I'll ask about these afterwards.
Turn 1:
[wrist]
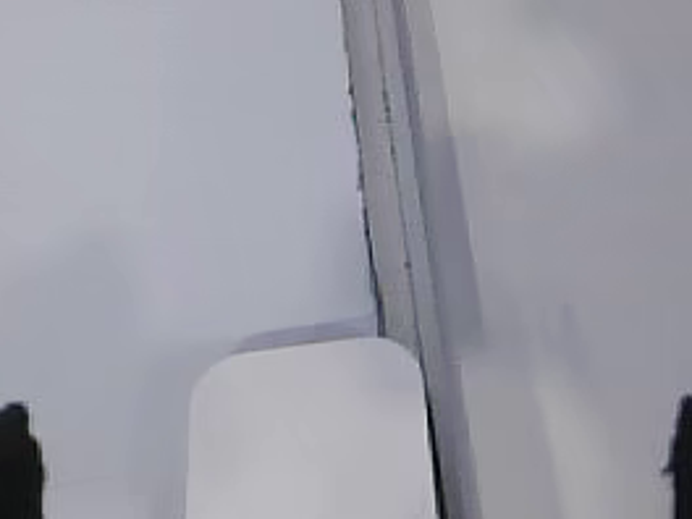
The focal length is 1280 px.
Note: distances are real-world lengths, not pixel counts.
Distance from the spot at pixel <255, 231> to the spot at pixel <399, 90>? 6.7cm.
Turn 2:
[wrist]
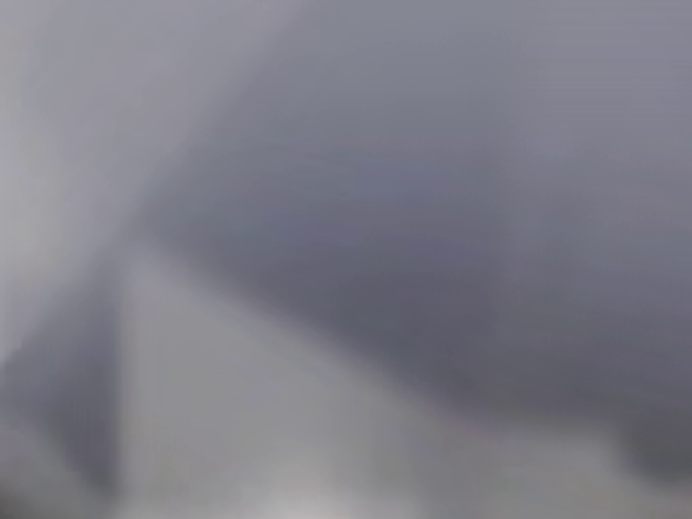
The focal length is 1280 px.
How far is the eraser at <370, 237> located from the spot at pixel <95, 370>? 2.3cm.
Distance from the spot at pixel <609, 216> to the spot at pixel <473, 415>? 1.8cm.
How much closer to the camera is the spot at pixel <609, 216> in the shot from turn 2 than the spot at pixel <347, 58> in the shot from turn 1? 32.8cm.
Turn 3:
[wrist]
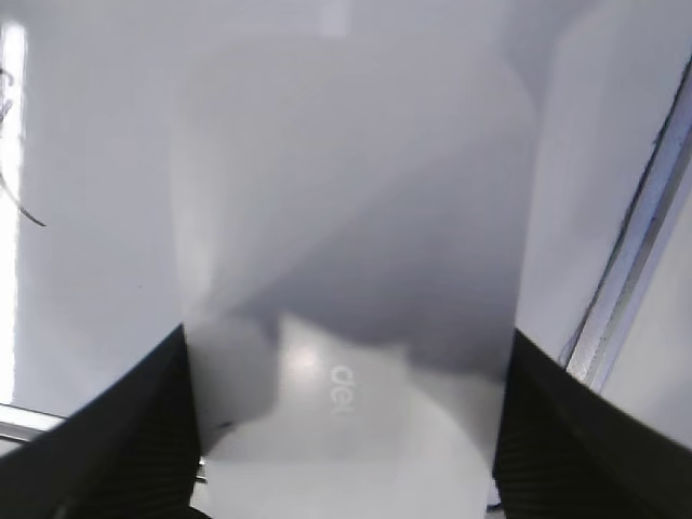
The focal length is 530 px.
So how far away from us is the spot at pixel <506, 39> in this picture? 20.8cm.
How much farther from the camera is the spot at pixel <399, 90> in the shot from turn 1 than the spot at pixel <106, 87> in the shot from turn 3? 18.8cm.
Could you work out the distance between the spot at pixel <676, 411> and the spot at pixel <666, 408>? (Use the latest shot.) 0.5cm.
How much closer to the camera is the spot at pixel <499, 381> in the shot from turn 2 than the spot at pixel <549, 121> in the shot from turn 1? 30.8cm.
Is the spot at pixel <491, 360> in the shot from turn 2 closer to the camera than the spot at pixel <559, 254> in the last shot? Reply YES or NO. YES.
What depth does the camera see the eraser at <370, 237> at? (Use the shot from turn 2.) 9.0cm.
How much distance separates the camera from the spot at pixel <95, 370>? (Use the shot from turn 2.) 9.5cm.
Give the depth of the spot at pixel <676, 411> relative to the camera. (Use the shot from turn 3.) 26.1cm.
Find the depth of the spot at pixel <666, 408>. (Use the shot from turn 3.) 26.1cm.
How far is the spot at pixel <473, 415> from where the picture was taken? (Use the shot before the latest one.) 9.4cm.
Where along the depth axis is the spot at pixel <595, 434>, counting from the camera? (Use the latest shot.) 7.4cm.
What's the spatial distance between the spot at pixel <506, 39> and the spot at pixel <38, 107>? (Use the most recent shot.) 19.3cm.
